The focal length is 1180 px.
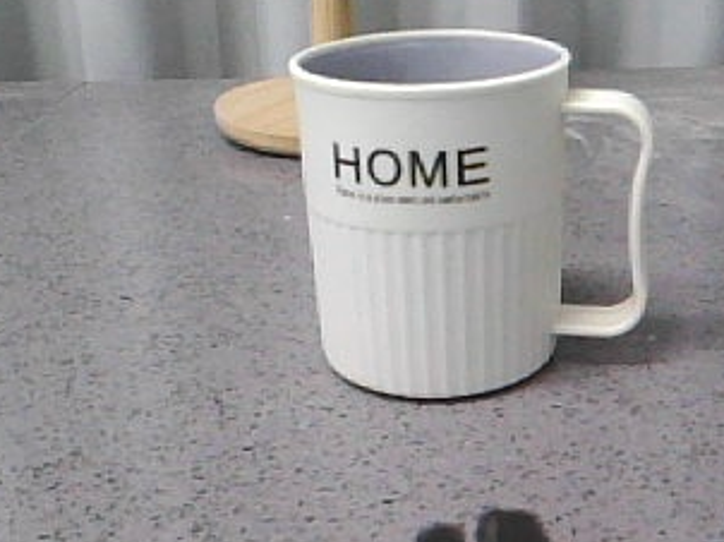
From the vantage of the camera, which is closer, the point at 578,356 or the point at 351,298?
the point at 351,298

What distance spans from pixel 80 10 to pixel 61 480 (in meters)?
0.529

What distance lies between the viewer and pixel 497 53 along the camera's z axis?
1.248 feet

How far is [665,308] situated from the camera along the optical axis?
41.0cm

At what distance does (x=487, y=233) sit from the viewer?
33.3 centimetres

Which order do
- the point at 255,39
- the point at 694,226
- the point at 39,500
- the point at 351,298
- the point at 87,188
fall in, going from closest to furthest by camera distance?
the point at 39,500 → the point at 351,298 → the point at 694,226 → the point at 87,188 → the point at 255,39

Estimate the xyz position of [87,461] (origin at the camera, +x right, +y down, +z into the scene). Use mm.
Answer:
(-75, 52, 332)

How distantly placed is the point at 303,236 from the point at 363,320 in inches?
5.77

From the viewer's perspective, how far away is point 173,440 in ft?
1.120

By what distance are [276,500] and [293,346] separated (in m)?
0.093

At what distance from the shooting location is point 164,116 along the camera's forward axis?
0.688 metres

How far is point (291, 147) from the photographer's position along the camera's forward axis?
1.952ft

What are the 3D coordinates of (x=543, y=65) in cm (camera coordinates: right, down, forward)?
(5.6, -6.3, 36.1)

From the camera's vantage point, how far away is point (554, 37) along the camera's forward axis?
0.802 m

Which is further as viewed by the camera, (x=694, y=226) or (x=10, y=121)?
(x=10, y=121)

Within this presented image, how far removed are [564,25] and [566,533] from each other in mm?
571

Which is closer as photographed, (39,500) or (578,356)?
(39,500)

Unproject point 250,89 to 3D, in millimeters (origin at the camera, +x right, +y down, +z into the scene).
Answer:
(-62, -101, 670)

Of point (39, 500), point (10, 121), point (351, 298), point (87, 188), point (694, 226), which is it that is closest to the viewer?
point (39, 500)

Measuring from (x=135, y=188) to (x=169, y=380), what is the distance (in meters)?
0.204

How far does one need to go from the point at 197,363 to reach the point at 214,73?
1.557 feet

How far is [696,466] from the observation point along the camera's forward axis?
0.312 m

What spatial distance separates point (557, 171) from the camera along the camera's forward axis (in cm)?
34.6
